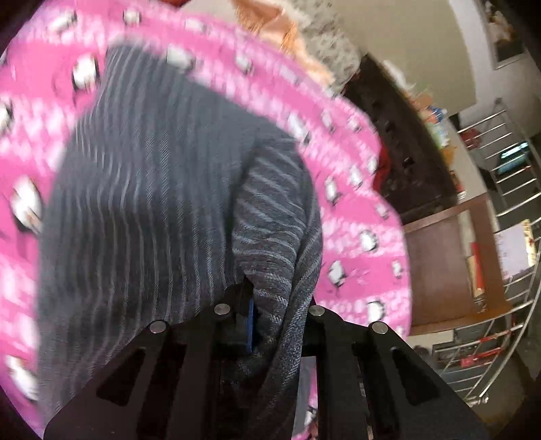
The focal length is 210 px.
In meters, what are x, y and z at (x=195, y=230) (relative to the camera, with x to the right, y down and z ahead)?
(-0.044, 0.006, 0.122)

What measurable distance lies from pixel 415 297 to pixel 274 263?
687 mm

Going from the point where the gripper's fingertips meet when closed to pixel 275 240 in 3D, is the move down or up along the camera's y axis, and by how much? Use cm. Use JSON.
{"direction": "up", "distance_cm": 2.4}

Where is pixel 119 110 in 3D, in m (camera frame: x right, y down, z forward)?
(-0.103, -0.077, 0.104)

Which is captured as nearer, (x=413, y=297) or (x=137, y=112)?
(x=137, y=112)

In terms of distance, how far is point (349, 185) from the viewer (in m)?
0.374

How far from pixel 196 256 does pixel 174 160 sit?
2.52 inches

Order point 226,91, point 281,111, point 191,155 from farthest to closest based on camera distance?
1. point 281,111
2. point 226,91
3. point 191,155

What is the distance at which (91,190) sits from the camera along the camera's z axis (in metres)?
0.090

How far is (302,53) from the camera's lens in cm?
49.0

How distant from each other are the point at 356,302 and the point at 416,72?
1641 millimetres

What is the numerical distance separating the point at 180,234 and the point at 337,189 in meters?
0.293

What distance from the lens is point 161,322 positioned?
6.5 centimetres

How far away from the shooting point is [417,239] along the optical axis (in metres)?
0.558

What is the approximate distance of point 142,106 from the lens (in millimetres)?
115

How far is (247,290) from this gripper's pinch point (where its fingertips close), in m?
0.039

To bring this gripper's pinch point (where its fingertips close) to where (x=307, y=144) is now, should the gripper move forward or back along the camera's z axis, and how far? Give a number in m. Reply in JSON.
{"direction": "forward", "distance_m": 0.164}

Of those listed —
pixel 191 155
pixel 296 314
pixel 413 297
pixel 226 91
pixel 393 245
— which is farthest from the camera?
pixel 413 297

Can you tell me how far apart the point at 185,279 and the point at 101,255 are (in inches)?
2.04

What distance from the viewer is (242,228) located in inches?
4.81

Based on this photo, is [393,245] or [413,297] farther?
[413,297]

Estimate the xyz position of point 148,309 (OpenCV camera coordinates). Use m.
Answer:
(-0.065, 0.048, 0.094)

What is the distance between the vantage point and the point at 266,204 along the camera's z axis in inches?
5.00

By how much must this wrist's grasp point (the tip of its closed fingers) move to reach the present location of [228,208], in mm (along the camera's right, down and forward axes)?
(-26, -43, 8)

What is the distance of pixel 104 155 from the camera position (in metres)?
0.099

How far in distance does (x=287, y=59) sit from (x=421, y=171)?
2.163 ft

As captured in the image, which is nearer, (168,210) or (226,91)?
(168,210)
